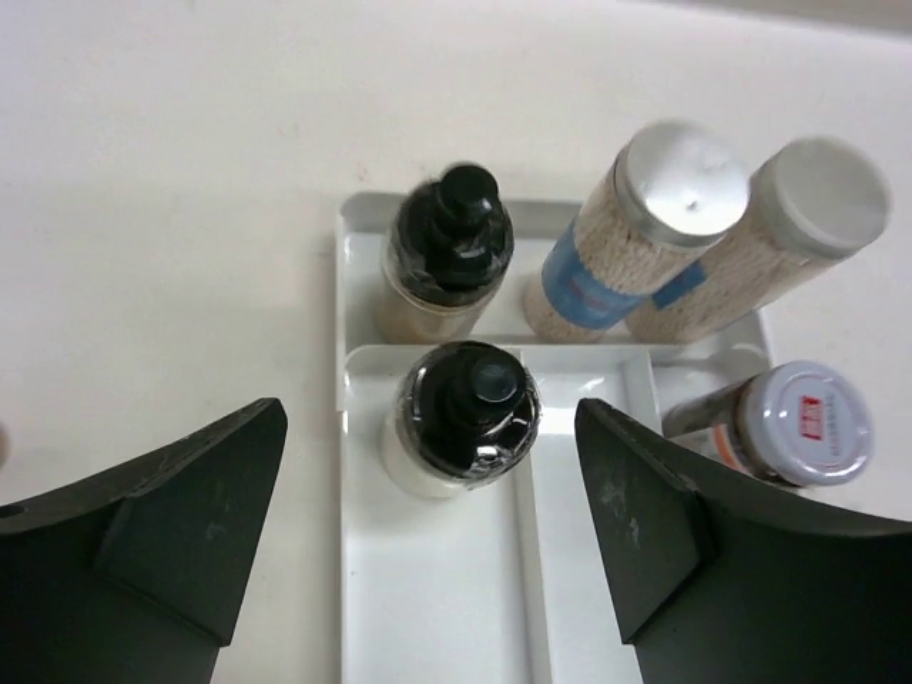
**Question:** How much space is there between your fingertips and the white tray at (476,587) in mm?
**Answer:** Around 198 mm to the white tray.

**Question:** depth from camera for the black-capped bottle at (448,250)
Report lengths in mm.
**Answer:** I'd say 244 mm.

**Question:** Say the depth of the red logo. Report lengths in mm.
**Answer:** Roughly 269 mm.

**Question:** how far left-right is the black-capped bottle at (448,250) relative to the hand
Report lengths in mm.
**Answer:** Should be 6 mm to the right.

**Question:** If you want to line up with the red logo, is it a left or a right move?
**Answer:** That's right.

